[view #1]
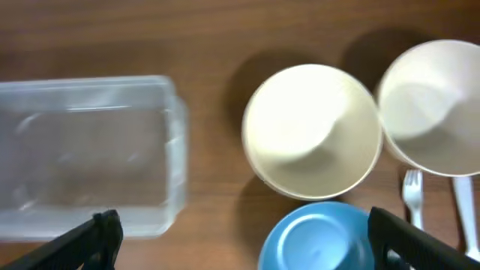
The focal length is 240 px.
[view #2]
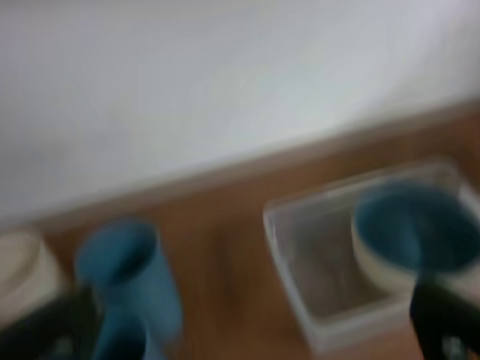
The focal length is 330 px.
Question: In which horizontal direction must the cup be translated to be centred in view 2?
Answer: Right.

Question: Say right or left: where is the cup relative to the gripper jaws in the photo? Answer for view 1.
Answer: Right.

